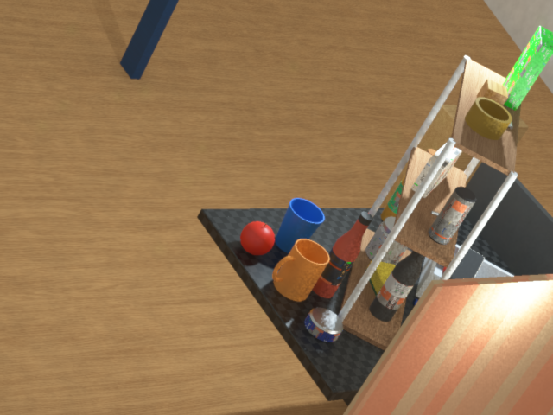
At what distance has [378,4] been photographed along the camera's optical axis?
7.173 metres

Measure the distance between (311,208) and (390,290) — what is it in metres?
0.288

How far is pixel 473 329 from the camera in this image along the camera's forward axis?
3.322 m

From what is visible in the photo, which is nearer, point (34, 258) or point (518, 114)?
point (518, 114)

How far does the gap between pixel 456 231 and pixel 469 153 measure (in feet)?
1.049

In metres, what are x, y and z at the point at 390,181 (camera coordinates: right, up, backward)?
(0.285, 0.066, -3.868)

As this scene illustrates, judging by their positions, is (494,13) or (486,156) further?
(494,13)

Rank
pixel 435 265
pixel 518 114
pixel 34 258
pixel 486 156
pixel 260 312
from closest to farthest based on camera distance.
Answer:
pixel 486 156
pixel 518 114
pixel 435 265
pixel 34 258
pixel 260 312

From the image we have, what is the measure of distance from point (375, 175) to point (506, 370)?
2360mm

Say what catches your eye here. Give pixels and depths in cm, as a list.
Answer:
- bottle [342, 258]: 357.0 cm

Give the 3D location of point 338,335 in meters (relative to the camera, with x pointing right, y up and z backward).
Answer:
(0.139, -0.287, -3.490)

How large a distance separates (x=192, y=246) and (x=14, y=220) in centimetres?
60.6

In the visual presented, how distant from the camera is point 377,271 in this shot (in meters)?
3.733

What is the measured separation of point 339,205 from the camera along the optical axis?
5.543 m

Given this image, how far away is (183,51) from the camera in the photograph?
5932 millimetres

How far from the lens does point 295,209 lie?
146.71 inches

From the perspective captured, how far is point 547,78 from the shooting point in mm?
7329

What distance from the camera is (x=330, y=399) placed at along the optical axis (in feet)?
11.061
